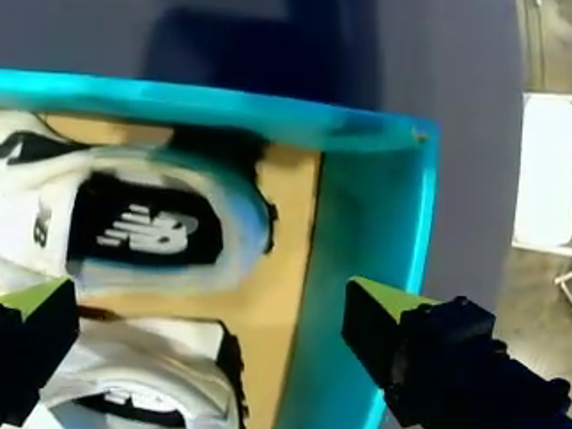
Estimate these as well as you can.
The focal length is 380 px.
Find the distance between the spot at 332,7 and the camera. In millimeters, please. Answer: The range from the camera to the spot at 332,7 is 271 millimetres.
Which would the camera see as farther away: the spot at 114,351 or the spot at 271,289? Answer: Between the spot at 114,351 and the spot at 271,289, the object deeper in the scene is the spot at 271,289.
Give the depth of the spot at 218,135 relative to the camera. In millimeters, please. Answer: Looking through the camera, the spot at 218,135 is about 260 millimetres away.
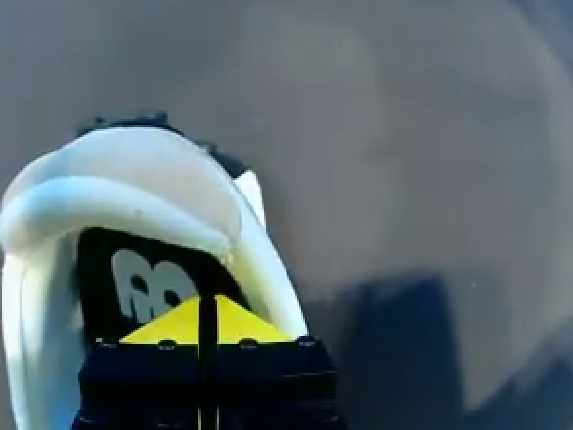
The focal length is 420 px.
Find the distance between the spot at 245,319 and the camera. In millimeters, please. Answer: The range from the camera to the spot at 245,319 is 104 millimetres.
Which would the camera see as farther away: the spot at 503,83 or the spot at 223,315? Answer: Between the spot at 503,83 and the spot at 223,315, the object deeper in the scene is the spot at 503,83.
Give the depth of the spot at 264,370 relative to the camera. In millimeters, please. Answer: Looking through the camera, the spot at 264,370 is about 83 millimetres away.
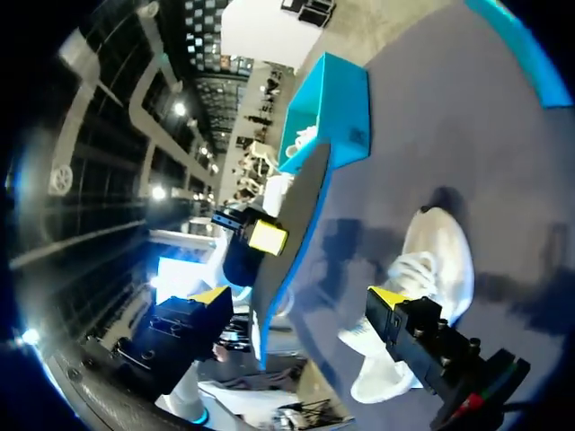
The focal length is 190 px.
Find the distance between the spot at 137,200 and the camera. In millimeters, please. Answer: The range from the camera to the spot at 137,200 is 4598 millimetres.
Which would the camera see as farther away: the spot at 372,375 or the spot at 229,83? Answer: Between the spot at 372,375 and the spot at 229,83, the object deeper in the scene is the spot at 229,83.
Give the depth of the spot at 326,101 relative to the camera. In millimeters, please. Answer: Looking through the camera, the spot at 326,101 is about 362 millimetres away.
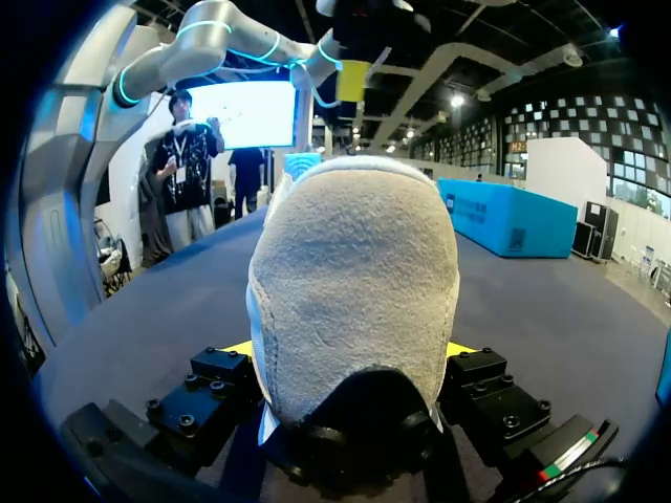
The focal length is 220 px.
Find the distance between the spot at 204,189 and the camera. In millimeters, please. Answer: The range from the camera to the spot at 204,189 is 1250 millimetres.
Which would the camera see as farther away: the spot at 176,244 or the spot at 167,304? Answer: Between the spot at 176,244 and the spot at 167,304, the object deeper in the scene is the spot at 176,244.
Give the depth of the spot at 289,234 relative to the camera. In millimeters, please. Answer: Looking through the camera, the spot at 289,234 is about 61 millimetres away.
